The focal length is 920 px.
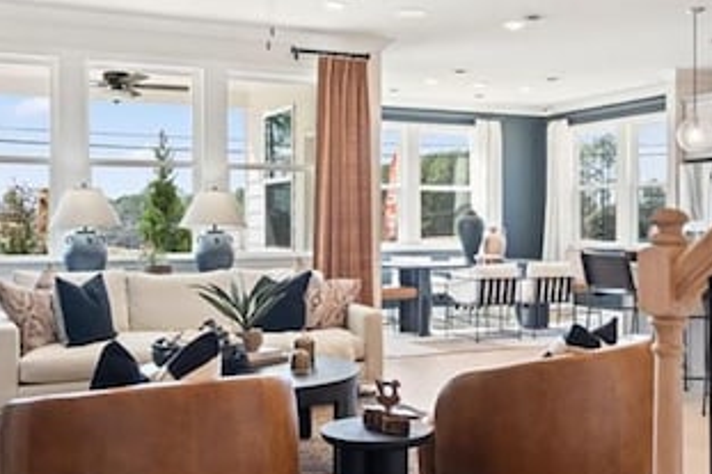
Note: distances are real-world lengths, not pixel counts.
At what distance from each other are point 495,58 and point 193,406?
6.59 m

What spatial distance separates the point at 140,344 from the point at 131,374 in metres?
2.81

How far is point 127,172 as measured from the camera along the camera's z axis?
709 cm

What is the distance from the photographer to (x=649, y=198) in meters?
10.3

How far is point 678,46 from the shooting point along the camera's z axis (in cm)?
790

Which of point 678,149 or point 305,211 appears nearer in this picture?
point 305,211

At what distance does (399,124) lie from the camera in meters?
11.4

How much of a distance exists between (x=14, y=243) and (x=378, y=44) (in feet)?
10.7

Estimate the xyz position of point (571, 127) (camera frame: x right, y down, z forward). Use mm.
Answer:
(2675, -1365, 11378)

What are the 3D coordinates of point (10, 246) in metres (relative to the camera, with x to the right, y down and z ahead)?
(-2.50, 0.07, 6.66)

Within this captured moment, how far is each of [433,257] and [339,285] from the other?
5.46 meters

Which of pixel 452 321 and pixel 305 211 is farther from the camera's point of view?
pixel 452 321

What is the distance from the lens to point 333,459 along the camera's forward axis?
452 centimetres

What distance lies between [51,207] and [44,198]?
0.11m

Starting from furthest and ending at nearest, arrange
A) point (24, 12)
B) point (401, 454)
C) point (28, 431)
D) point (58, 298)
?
point (24, 12) → point (58, 298) → point (401, 454) → point (28, 431)

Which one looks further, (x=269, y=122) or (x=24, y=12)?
(x=269, y=122)

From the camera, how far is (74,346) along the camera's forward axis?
536 centimetres

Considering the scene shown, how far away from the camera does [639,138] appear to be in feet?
34.2

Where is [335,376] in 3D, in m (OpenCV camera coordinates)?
(-0.09, 0.63, 4.14)

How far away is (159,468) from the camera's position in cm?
246

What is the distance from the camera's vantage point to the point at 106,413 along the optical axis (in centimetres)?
242

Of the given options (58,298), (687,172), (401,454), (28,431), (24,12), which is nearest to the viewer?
(28,431)

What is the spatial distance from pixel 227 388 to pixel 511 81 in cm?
776
